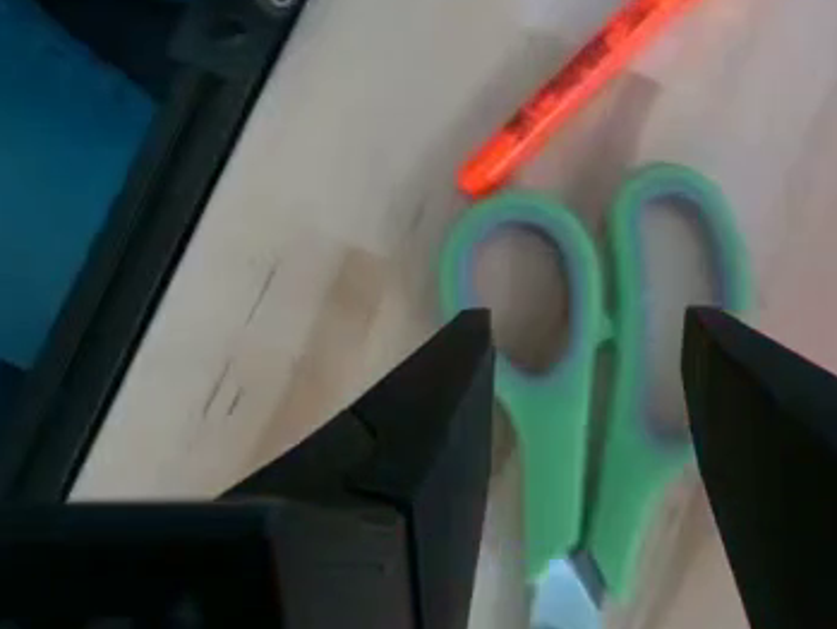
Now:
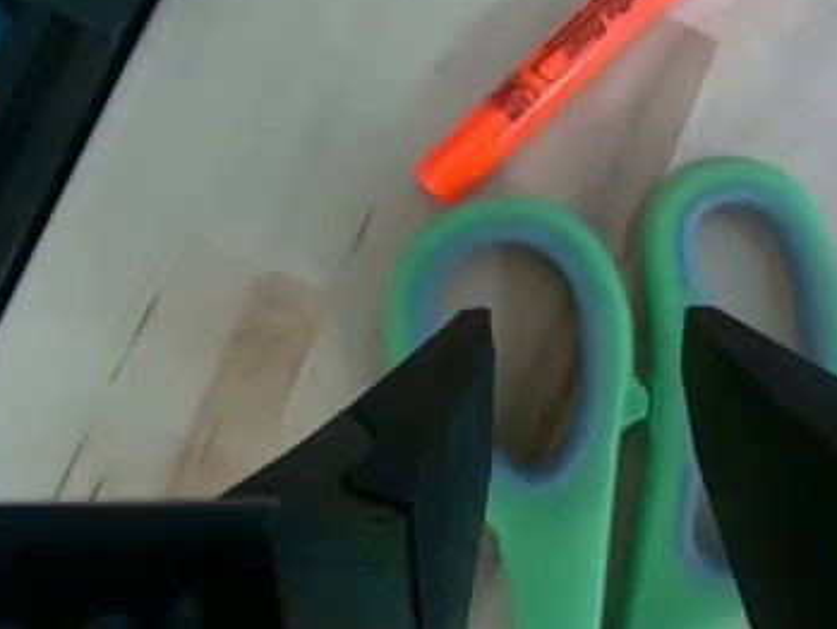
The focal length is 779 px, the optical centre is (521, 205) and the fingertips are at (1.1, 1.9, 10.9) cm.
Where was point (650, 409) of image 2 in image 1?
[615, 331]
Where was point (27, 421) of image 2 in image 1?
[189, 352]
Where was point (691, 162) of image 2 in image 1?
[640, 166]
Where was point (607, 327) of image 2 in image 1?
[586, 281]
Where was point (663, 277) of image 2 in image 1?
[622, 243]
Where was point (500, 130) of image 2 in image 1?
[511, 148]
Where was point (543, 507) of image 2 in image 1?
[541, 398]
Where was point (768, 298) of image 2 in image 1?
[694, 259]
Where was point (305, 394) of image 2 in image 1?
[379, 330]
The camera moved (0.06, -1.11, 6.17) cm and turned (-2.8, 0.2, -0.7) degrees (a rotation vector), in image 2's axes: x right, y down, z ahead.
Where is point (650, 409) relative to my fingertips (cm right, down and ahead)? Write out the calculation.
In image 1: (615, 331)
Lens distortion: small
Without the rotation = (615, 331) rotated by (2.8, -0.2, 0.7) degrees = (610, 293)
Disparity in y = 293 - 409 = -116 px
Pixels from centre = 293 - 205 = 88 px
Depth = (focal length · move down - pixels from centre · move ahead) / disparity = (779 · (-1.11) - 88 · 6.17) / (-116) = (-864.69 - 542.96) / (-116) = -1407.65 / (-116) = 12.1 cm
Right of the camera = (x - centre x) · depth / focal length = (650 - 521) · 12.1 / 779 = 2.0 cm
Down from the camera = (y - centre y) · depth / focal length = (409 - 205) · 12.1 / 779 = 3.2 cm
Offset = (right, down, depth) - fingertips = (2.0, 3.2, 12.1) - (1.1, 1.9, 10.9) = (0.9, 1.3, 1.2) cm
Between the fingers? maybe
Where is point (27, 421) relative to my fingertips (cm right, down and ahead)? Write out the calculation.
In image 1: (189, 352)
Lens distortion: small
Without the rotation = (189, 352) rotated by (2.8, -0.2, 0.7) degrees = (187, 309)
Disparity in x = 187 - 27 = 160 px
Pixels from centre = 187 - 521 = -334 px
Depth = (focal length · move right - pixels from centre · move ahead) / disparity = (779 · 0.06 - (-334) · 6.17) / 160 = (46.74 - (-2060.78)) / 160 = 2107.52 / 160 = 13.2 cm
Right of the camera = (x - centre x) · depth / focal length = (27 - 521) · 13.2 / 779 = -8.4 cm
Down from the camera = (y - centre y) · depth / focal length = (421 - 205) · 13.2 / 779 = 3.7 cm
Offset = (right, down, depth) - fingertips = (-8.4, 3.7, 13.2) - (1.1, 1.9, 10.9) = (-9.5, 1.8, 2.3) cm
Between the fingers? no
